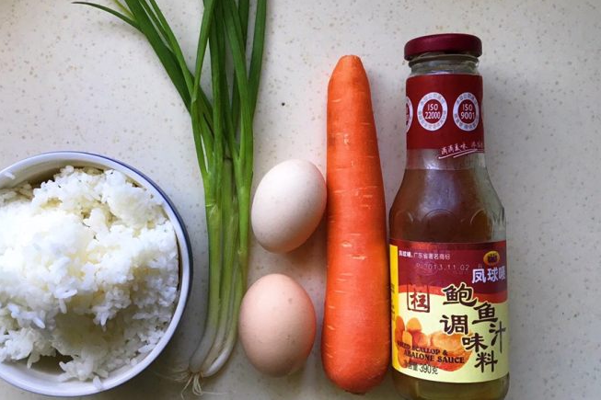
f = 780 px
Between the bottle neck at column 444, row 112 and the egg shell at column 277, row 325, how far is it?
(a) 3.0 inches (b) 5.6 inches
Answer: (b) 5.6 inches
Camera distance of pixel column 124, row 110?
(a) 4.5 inches (b) 9.1 inches (c) 37.7 inches (d) 18.5 inches
Answer: (d) 18.5 inches
how far away is the bottle neck at column 444, row 112 from the camera in this shot
(a) 71.1 inches (b) 7.6 inches (c) 16.0 inches (d) 33.8 inches
Answer: (c) 16.0 inches
How far back from the lens is the white rice at column 75, row 273?
(a) 30.4 inches (b) 7.9 inches (c) 15.5 inches
Answer: (c) 15.5 inches
